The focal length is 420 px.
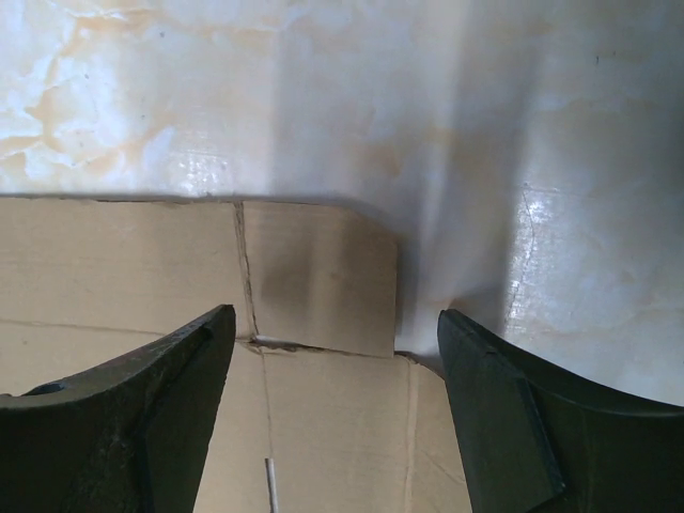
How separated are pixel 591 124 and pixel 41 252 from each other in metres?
0.22

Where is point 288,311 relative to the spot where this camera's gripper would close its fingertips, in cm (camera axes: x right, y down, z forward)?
(-1.8, 0.0, 1.7)

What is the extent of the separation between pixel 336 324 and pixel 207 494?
0.12 metres

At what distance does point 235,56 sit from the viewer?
13.7 cm

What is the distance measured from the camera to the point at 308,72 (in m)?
0.13

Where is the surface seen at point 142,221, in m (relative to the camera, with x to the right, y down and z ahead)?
(-0.079, -0.015, 0.165)

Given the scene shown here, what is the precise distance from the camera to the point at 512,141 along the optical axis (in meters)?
0.13

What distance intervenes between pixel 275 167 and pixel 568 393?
4.42 inches

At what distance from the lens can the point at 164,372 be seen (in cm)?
8.8

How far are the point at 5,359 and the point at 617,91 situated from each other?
28.0 centimetres

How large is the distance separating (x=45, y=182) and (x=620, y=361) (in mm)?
230

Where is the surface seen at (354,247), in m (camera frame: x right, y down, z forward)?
(0.004, -0.004, 0.151)

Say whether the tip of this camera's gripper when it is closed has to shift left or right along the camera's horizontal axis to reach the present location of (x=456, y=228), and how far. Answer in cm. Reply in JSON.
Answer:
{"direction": "right", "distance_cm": 4.3}

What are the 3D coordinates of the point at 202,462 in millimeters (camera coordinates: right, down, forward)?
(-39, 56, 115)

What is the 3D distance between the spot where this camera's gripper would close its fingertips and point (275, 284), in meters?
0.03

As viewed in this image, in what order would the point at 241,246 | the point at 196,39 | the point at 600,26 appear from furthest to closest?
the point at 241,246
the point at 196,39
the point at 600,26

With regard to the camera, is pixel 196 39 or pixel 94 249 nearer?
pixel 196 39

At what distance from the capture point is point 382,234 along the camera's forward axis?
14.8 centimetres

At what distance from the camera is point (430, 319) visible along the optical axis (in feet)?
0.51

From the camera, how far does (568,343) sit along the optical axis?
0.15 meters

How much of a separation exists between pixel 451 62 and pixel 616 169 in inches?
2.35

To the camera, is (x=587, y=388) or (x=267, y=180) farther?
(x=267, y=180)

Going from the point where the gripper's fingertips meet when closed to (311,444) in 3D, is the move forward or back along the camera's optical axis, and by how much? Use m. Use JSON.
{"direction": "forward", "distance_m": 0.038}

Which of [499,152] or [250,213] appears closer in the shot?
[499,152]

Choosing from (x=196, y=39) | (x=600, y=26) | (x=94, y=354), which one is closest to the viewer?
(x=600, y=26)

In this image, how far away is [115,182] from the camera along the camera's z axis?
0.529ft

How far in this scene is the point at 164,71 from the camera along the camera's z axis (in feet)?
0.47
